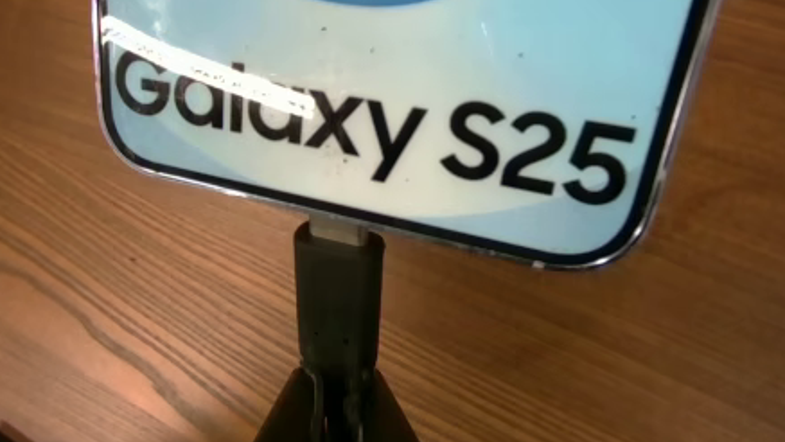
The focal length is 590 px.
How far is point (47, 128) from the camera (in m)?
0.515
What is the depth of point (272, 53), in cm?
7.0
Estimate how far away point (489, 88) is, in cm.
6.3
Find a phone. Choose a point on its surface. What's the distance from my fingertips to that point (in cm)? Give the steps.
Where the fingertips would meet: at (336, 394), depth: about 9.5 cm
Phone: at (405, 29), depth: about 6.4 cm
Forward = object depth - fingertip depth = 6.4 - 9.5 = -3.1 cm
Right of the fingertips: about 0.8 cm
Down from the fingertips: about -5.1 cm
Total distance = sqrt(forward^2 + right^2 + down^2) = sqrt((-3.1)^2 + 0.8^2 + (-5.1)^2) = 6.0 cm
